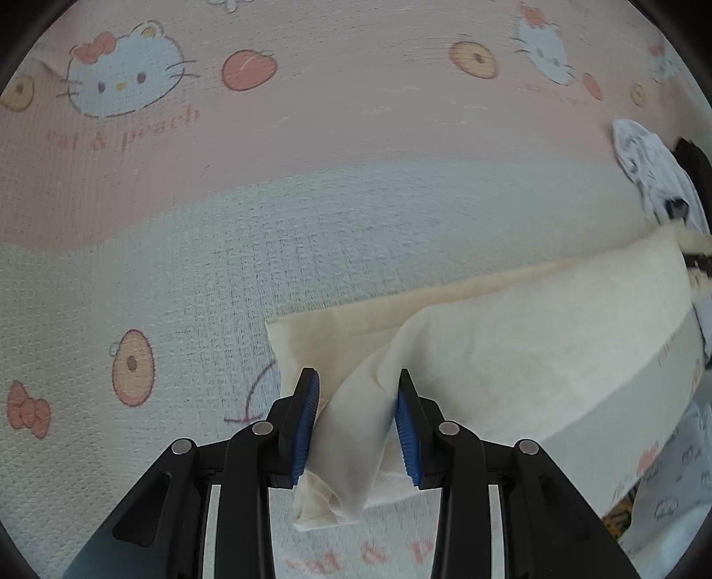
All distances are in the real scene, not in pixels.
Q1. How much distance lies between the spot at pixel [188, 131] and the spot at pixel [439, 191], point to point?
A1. Estimated: 0.225 m.

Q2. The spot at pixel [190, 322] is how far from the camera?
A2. That's 0.144 m.

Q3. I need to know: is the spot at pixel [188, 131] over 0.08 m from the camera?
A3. yes

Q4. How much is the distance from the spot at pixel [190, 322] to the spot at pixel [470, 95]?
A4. Somewhere around 0.298 m.

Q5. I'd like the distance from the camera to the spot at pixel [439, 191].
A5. Approximately 0.177 m.

